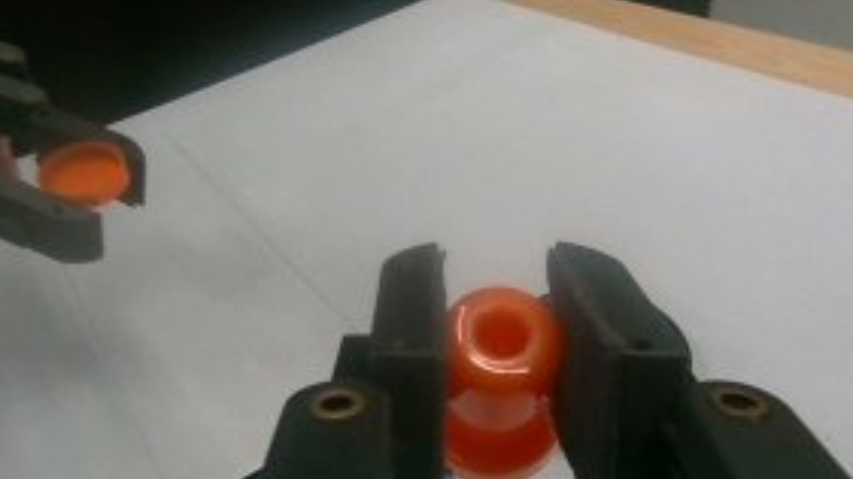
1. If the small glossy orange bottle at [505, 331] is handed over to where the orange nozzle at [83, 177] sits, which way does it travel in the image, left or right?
left
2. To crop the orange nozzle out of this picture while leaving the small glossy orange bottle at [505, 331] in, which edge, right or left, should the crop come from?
left
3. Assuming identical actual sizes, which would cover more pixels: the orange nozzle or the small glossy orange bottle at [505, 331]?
the small glossy orange bottle
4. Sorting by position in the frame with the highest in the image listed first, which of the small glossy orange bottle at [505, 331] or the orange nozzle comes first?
the orange nozzle
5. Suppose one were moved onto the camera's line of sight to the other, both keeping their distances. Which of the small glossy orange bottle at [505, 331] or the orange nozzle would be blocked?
the orange nozzle
